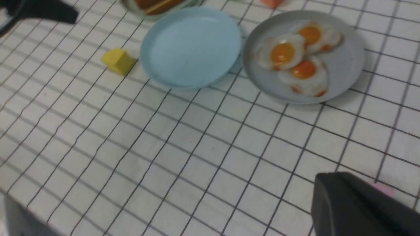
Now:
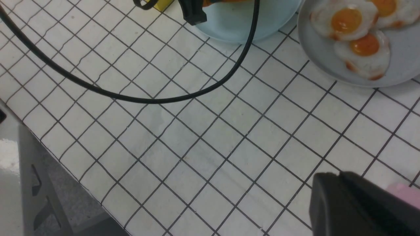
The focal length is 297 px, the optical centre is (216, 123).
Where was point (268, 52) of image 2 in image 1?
[224, 91]
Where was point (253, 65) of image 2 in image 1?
[214, 104]
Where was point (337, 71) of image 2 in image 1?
[286, 95]
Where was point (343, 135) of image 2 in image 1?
[305, 149]
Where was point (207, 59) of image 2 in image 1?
[172, 106]
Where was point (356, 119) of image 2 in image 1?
[312, 132]
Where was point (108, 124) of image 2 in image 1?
[90, 181]
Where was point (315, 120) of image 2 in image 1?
[278, 141]
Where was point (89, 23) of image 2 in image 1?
[61, 96]
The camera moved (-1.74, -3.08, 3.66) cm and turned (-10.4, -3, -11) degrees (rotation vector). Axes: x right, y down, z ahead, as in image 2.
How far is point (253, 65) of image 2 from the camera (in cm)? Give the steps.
Match in image 1: (214, 104)
Lens distortion: small
Corrected for the turn = (214, 104) rotated by (10.4, 3, 11) degrees = (239, 50)
Parallax in y = 50 - 65 = -15 px
Pixels from centre = 50 - 123 = -73 px
Depth = (focal length * move down - pixels from centre * move ahead) / parallax = (297 * (-3.08) - (-73) * 3.66) / (-15) = (-914.76 - (-267.18)) / (-15) = -647.58 / (-15) = 43.2 cm
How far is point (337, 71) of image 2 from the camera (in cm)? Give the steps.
Match in image 1: (286, 95)
Lens distortion: small
Corrected for the turn = (286, 95) rotated by (10.4, 3, 11) degrees = (315, 55)
Parallax in x = 315 - 337 = -22 px
Pixels from centre = 315 - 216 = 99 px
Depth = (focal length * move right - pixels from centre * move ahead) / parallax = (297 * (-1.74) - 99 * 3.66) / (-22) = (-516.78 - 362.34) / (-22) = -879.12 / (-22) = 40.0 cm
